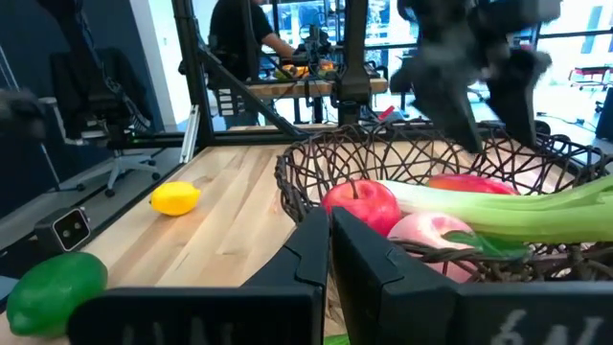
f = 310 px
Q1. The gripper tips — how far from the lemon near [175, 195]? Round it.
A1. Around 41 cm to the lemon near [175, 195].

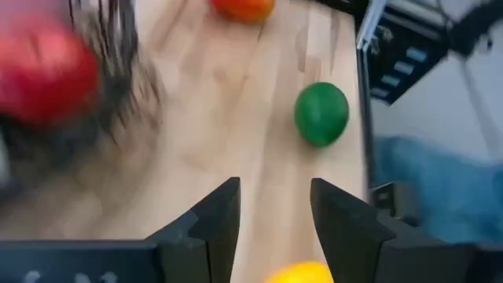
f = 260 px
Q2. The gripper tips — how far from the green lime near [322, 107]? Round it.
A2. Around 21 cm to the green lime near [322, 107].

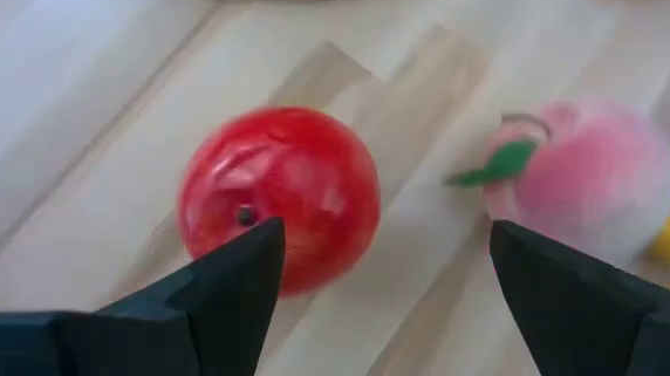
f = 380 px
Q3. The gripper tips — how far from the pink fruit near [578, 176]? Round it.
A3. Around 9 cm to the pink fruit near [578, 176].

